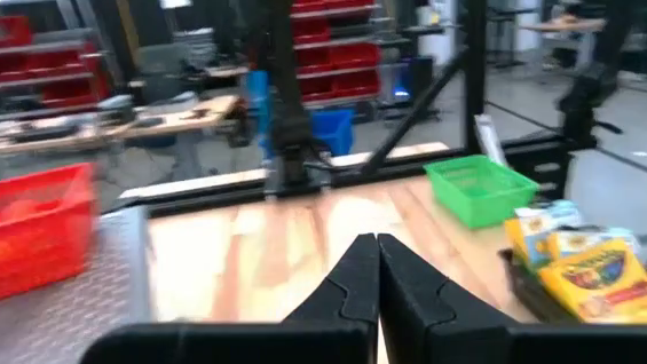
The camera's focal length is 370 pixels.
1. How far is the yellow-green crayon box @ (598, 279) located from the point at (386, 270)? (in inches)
12.7 in
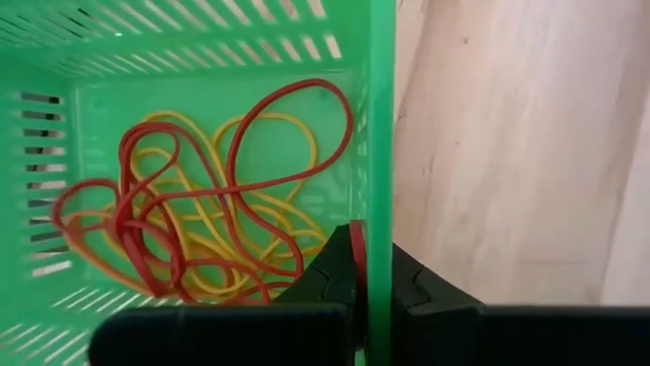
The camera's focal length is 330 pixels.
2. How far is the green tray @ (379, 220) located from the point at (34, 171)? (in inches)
8.2 in
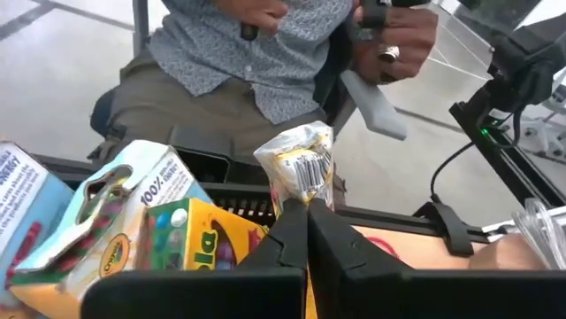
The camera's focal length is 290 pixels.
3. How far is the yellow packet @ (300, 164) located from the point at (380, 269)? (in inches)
2.2 in
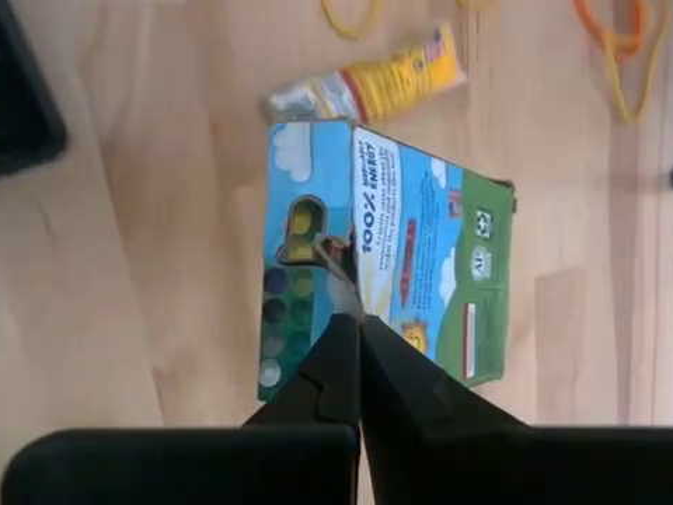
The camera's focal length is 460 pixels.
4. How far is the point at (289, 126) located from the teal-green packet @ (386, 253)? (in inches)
1.7 in
